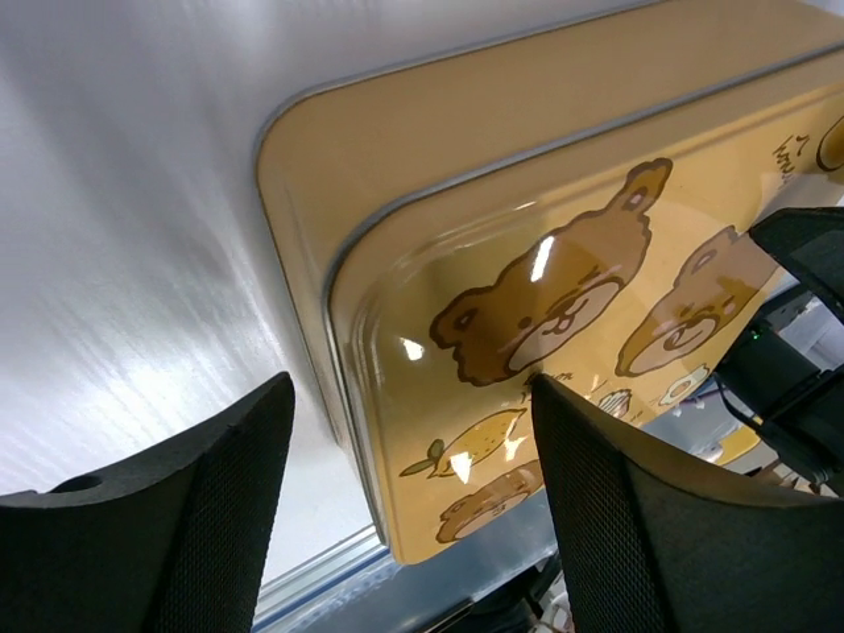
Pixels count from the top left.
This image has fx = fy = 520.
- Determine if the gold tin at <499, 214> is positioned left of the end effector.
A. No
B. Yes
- A
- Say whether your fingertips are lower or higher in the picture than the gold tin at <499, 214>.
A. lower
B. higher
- A
